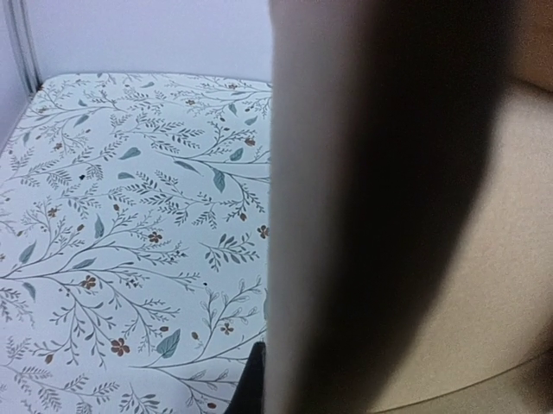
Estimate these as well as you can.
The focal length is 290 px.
Prompt: Work out how far point x=129, y=64 is from the camera's viewpoint. In cm, please. Round it.
Response: 46 centimeters

Prompt: Could you estimate how far point x=83, y=200 is from the camera? In cm, please. Round it.
Response: 31 centimeters

Prompt: For point x=141, y=323 and point x=90, y=142, whose distance to the camera is larger?
Response: point x=90, y=142

Prompt: Quick one: depth of point x=62, y=207? In cm, please. Round it.
Response: 30 centimeters

Prompt: What's the distance to point x=125, y=78 from the camera position? In cm, please. Round it.
Response: 45 centimeters

Prompt: What distance is point x=165, y=138 from the camera at? In cm, please. Round it.
Response: 40 centimeters

